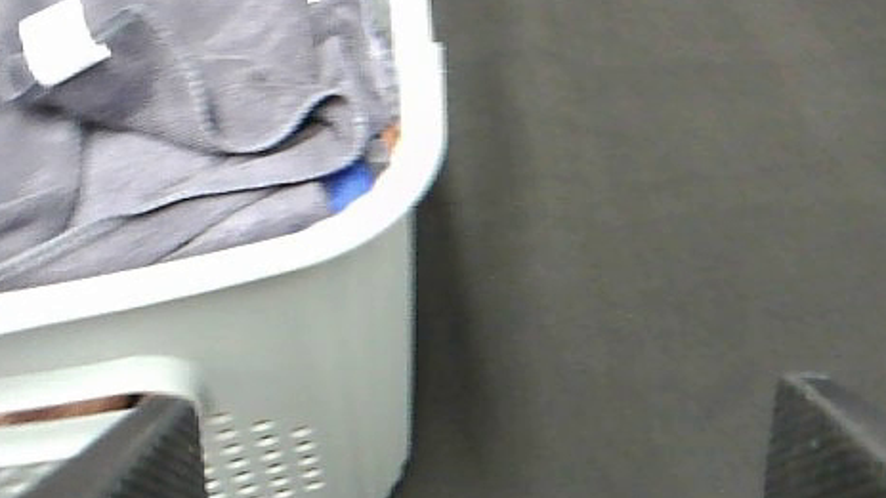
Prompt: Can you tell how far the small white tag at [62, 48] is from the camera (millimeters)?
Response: I'd estimate 374 millimetres.

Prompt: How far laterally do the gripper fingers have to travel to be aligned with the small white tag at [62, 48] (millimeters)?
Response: 159 millimetres to the left, approximately.

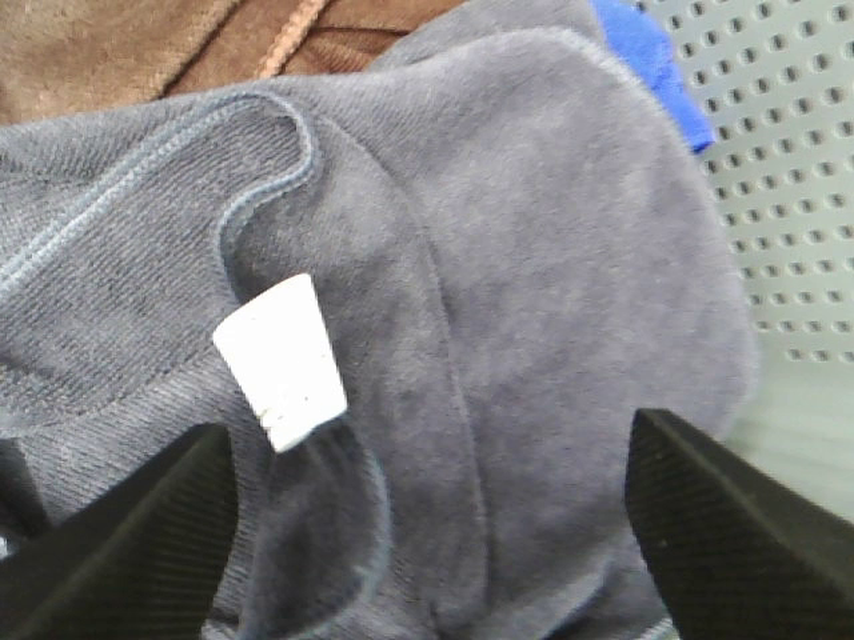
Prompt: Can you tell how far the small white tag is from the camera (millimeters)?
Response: I'd estimate 116 millimetres.

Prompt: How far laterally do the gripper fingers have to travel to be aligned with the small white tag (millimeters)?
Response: 26 millimetres to the left, approximately.

